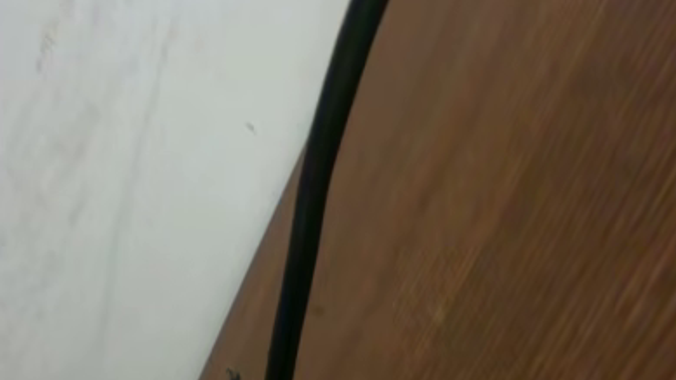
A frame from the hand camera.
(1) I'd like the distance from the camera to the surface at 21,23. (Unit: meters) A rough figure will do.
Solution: 0.25 meters from the camera.
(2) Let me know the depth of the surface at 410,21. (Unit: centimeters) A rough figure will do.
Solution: The surface at 410,21 sits about 30 centimeters away.
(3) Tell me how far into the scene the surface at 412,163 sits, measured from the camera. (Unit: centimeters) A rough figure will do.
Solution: 26 centimeters from the camera.
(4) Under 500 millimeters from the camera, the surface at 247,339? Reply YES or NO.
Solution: YES
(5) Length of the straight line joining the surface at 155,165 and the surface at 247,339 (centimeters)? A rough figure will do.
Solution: It's about 11 centimeters.
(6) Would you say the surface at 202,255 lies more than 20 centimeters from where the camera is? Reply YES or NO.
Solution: YES
